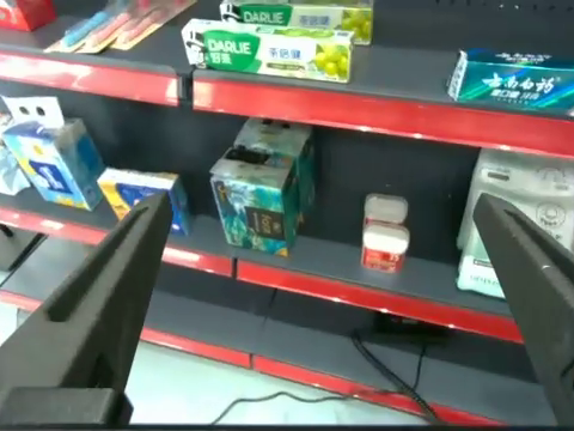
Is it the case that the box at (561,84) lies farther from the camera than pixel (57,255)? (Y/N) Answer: N
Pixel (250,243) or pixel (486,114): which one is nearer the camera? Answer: pixel (486,114)
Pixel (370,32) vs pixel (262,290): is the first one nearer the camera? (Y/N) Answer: Y
